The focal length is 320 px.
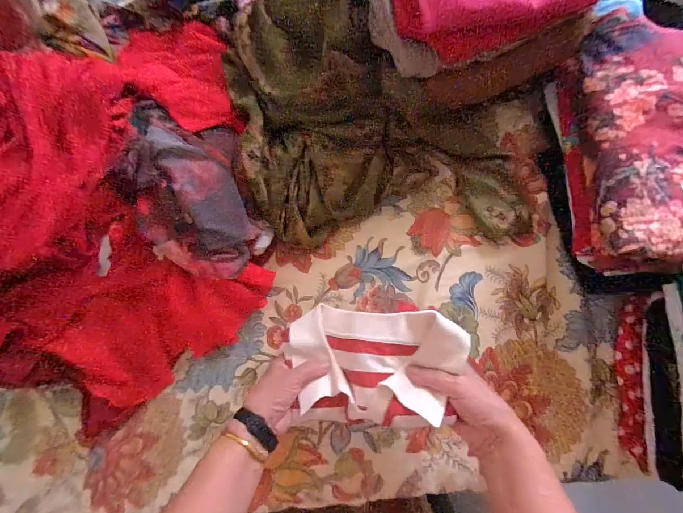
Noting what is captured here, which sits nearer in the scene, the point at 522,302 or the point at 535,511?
the point at 535,511

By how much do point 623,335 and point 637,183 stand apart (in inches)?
8.56

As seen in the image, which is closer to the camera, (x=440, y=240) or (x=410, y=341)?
(x=410, y=341)

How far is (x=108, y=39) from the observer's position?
548 mm

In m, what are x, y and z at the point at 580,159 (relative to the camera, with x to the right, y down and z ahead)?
(0.325, -0.132, 0.437)

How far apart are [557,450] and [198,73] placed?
2.562 ft

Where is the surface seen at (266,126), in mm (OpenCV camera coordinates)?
(-115, -199, 492)

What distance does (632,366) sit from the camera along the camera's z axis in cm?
44.7

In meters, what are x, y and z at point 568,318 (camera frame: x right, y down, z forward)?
(0.338, 0.092, 0.479)

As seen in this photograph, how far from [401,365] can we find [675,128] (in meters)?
0.455

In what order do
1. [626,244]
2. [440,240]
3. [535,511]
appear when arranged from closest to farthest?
[535,511], [626,244], [440,240]

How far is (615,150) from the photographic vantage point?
0.392 metres

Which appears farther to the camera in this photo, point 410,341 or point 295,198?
point 295,198

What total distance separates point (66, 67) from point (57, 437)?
0.590 meters

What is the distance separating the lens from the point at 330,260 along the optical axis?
0.522 m

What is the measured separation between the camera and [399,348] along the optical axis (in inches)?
16.42

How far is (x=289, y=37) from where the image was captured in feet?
1.553

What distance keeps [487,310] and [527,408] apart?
147 millimetres

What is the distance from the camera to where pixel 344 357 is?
43.7cm

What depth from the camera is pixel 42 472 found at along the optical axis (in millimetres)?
500

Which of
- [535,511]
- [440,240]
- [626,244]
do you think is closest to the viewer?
[535,511]

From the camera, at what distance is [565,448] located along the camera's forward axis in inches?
17.91

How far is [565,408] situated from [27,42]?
112.2cm
